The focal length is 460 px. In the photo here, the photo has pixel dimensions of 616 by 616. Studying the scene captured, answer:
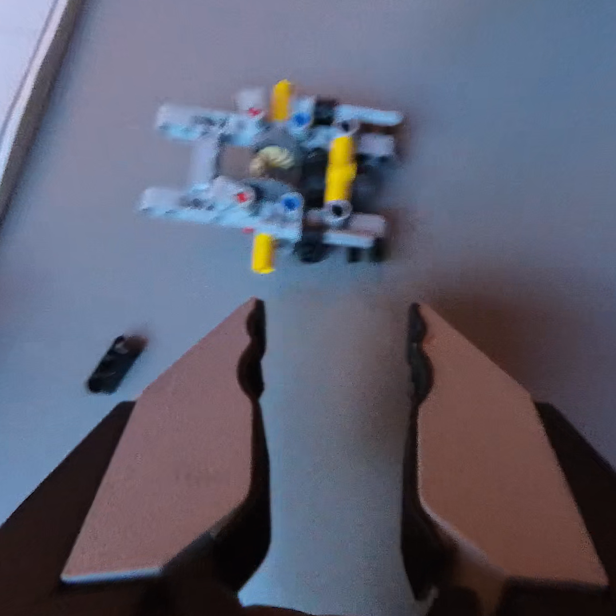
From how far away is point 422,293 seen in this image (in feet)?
0.560

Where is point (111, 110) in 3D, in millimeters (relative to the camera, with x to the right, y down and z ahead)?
(-82, -82, 212)

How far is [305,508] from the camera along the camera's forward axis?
0.155 metres

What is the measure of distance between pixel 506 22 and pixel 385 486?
192mm

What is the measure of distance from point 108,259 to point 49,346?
1.60 inches

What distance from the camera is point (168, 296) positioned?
0.607 ft

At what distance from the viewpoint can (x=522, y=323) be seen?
0.532 feet

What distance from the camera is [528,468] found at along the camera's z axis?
74 millimetres

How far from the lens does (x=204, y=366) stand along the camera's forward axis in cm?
10.4

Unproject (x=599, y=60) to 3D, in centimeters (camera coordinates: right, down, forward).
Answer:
(11.8, -9.6, 18.6)

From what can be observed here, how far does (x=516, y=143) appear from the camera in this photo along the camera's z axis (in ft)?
0.595

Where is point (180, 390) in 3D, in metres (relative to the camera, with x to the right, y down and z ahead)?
(-0.026, 0.018, 0.096)

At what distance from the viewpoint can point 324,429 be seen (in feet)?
0.532

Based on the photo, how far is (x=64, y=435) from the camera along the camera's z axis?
0.576 feet
